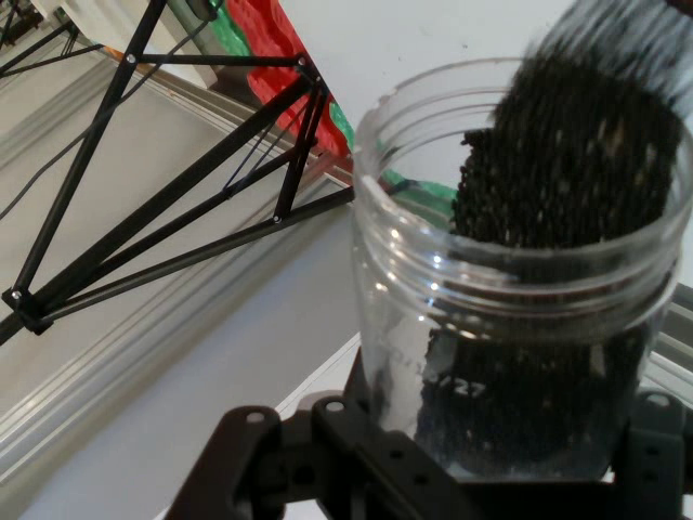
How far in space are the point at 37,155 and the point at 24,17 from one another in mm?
1119

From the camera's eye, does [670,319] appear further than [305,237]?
No

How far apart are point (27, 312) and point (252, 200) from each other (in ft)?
1.571

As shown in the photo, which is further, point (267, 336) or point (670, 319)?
point (267, 336)

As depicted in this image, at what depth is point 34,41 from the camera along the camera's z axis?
3.050 metres

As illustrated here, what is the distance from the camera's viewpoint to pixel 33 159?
2.339m

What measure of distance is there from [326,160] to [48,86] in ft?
7.553

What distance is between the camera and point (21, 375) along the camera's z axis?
1.052 meters

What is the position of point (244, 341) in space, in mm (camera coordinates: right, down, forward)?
(-146, 116, 929)

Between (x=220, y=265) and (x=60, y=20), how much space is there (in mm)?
2489

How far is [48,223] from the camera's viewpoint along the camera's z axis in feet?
2.439

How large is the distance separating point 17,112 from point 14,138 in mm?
262

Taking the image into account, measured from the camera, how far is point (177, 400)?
90.7 centimetres

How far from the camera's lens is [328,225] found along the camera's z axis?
1032 millimetres

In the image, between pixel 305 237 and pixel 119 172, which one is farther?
pixel 119 172

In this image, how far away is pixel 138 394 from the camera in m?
0.954

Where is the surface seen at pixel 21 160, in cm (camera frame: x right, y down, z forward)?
(-117.4, -35.7, 238.3)

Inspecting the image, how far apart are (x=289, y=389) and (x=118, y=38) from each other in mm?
1231

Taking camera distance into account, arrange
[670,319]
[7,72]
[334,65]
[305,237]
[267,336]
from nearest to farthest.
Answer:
[670,319]
[334,65]
[267,336]
[305,237]
[7,72]

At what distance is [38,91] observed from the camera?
286.8 cm

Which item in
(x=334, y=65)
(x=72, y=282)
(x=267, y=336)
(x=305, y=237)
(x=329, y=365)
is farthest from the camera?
(x=305, y=237)

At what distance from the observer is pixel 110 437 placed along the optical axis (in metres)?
0.920

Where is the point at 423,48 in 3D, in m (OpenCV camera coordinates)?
(0.054, -0.149, 0.463)
